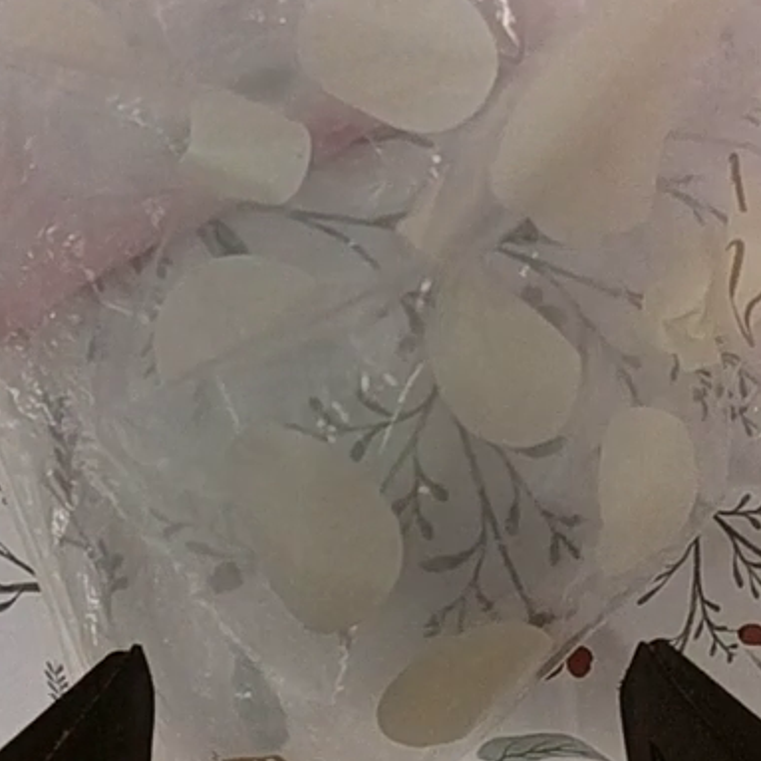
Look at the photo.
(1) How far are the fingers' ends from the red fruit at [754, 636]?
a. 0.19 m b. 0.10 m
Solution: b. 0.10 m
